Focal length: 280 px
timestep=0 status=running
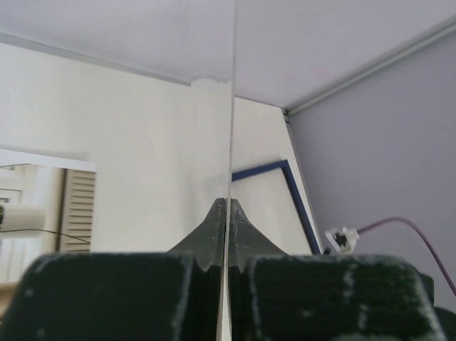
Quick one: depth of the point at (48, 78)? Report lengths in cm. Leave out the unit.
45.4

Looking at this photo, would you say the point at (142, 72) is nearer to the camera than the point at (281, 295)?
No.

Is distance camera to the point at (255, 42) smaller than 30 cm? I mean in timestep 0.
No.

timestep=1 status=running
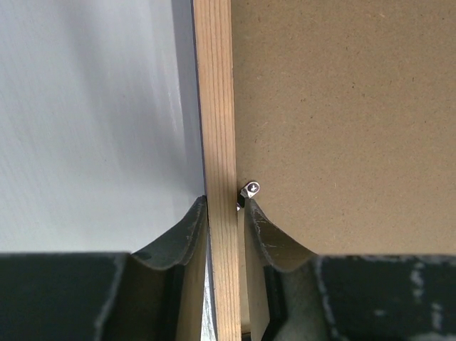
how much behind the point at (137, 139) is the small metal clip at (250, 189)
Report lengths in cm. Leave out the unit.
2.7

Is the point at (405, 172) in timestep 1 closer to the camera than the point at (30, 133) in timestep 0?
Yes.

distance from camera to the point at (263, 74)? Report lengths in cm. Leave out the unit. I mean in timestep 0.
75.0

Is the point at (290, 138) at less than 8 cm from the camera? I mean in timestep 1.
No.

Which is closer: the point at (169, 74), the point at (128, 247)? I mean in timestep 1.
point at (169, 74)

